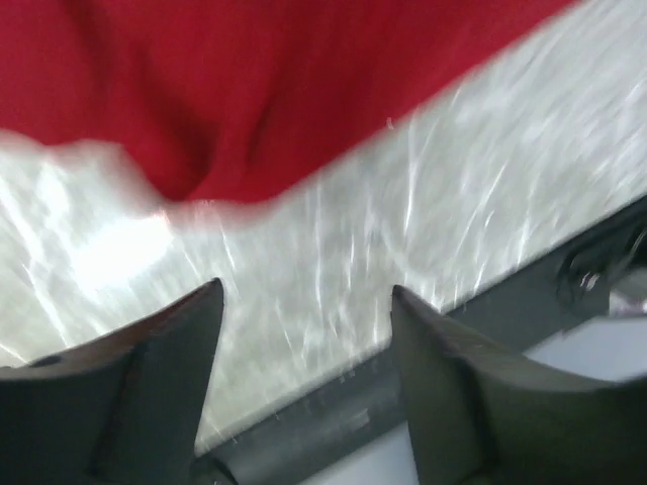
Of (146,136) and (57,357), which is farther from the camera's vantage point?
(146,136)

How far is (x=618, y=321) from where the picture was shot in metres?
0.490

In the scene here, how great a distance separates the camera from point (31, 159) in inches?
9.52

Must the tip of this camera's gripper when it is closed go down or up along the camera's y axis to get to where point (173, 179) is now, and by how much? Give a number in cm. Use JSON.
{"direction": "up", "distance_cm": 6.2}

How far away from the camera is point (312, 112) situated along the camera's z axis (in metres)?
0.275

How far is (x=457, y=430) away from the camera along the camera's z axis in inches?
2.95

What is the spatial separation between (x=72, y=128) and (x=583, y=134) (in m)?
0.404

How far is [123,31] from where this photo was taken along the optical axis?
22.3 cm

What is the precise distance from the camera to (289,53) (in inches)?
10.06

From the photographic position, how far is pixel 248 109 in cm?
26.2

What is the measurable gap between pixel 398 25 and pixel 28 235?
0.932ft

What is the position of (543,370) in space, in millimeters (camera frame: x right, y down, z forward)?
(42, 24, 74)

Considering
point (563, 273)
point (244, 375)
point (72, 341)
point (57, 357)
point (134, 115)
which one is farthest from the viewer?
point (563, 273)

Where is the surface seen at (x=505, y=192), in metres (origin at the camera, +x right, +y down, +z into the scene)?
(0.165, -0.047, 0.354)

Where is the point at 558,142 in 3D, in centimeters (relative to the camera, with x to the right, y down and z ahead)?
(21.0, -9.1, 34.8)

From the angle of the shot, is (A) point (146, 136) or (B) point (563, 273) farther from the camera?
(B) point (563, 273)

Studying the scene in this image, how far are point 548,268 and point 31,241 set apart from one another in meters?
0.453

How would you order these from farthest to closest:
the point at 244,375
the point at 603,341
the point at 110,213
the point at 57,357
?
the point at 603,341
the point at 244,375
the point at 110,213
the point at 57,357

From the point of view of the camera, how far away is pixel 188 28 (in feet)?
0.761

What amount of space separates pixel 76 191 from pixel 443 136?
26.8 cm

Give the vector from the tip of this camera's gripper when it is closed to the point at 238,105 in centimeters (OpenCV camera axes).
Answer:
(-4.9, -10.9, 10.9)

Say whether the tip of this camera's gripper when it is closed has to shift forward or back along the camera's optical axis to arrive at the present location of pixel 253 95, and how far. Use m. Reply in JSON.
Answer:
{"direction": "forward", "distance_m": 0.110}

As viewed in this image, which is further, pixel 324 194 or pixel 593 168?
pixel 593 168

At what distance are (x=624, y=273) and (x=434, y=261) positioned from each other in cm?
24.2

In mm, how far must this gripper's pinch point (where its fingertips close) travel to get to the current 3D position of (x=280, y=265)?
174

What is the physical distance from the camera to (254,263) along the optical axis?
0.314 metres

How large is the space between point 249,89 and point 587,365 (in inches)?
21.09
